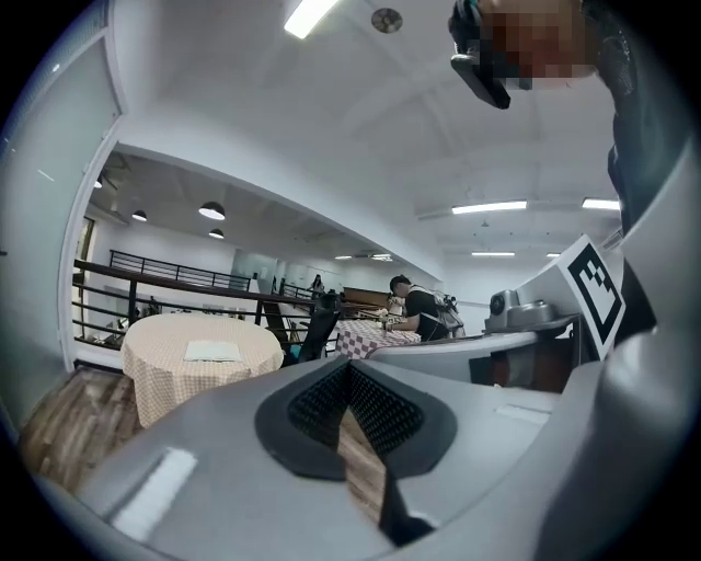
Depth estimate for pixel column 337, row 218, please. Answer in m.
2.425

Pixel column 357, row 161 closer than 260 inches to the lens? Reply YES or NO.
YES

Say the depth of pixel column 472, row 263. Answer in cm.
528.5

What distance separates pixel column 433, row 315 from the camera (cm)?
152.8

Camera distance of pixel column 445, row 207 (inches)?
144.6

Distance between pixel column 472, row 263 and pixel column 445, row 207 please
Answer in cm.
295.5

